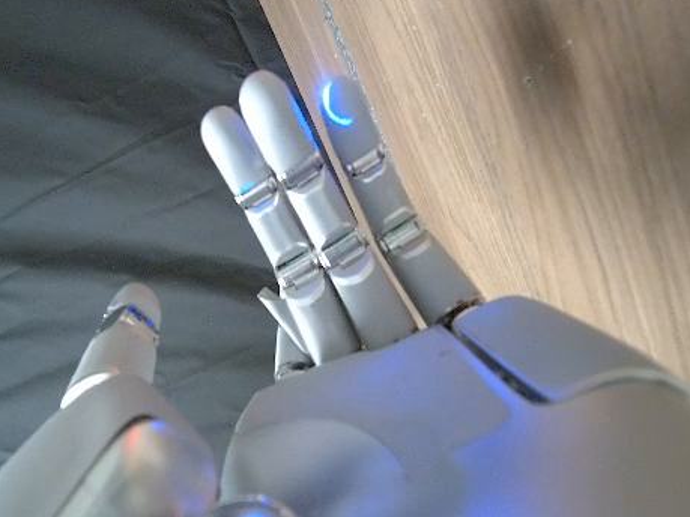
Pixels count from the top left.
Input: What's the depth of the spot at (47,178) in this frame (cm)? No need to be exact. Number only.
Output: 51
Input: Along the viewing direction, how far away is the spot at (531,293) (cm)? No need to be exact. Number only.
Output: 23
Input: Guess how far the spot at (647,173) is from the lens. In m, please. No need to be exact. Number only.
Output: 0.14
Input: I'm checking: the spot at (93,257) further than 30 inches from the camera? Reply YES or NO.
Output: NO
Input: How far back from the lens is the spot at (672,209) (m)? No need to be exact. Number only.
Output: 0.13
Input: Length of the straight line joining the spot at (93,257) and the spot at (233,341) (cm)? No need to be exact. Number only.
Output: 28
